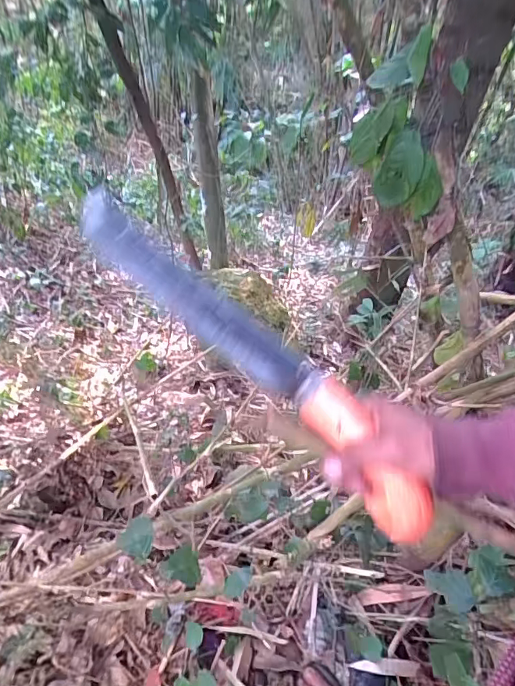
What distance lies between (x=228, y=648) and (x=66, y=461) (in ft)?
2.582

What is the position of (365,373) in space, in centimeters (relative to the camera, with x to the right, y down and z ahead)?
(37.8, 10.5, 166.6)

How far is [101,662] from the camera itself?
42.82 inches

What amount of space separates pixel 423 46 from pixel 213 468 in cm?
127.3

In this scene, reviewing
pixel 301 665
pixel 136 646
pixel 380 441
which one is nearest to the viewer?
pixel 380 441

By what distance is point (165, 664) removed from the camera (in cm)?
104.7

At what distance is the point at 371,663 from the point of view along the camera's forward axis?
0.974 meters

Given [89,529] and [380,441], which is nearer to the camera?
[380,441]

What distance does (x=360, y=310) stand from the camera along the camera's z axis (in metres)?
2.736

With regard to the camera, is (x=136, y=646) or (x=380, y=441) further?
(x=136, y=646)

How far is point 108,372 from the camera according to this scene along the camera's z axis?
2424 millimetres

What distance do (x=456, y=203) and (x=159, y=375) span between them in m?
1.563

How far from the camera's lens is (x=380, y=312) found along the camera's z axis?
271.3 cm

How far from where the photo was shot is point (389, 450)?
0.360m

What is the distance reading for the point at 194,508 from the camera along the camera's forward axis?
1.110 metres

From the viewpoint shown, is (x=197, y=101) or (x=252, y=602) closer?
(x=252, y=602)

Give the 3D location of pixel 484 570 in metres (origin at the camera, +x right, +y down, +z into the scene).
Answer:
(0.260, 0.261, 0.547)

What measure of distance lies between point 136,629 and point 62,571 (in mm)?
246

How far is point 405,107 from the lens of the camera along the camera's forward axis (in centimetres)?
97.7

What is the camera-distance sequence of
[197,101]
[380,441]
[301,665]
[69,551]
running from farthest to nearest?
1. [197,101]
2. [69,551]
3. [301,665]
4. [380,441]

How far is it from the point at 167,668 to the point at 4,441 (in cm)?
124.6

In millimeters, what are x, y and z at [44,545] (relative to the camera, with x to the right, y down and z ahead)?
(-647, 613, 1443)

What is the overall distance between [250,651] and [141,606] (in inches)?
10.68
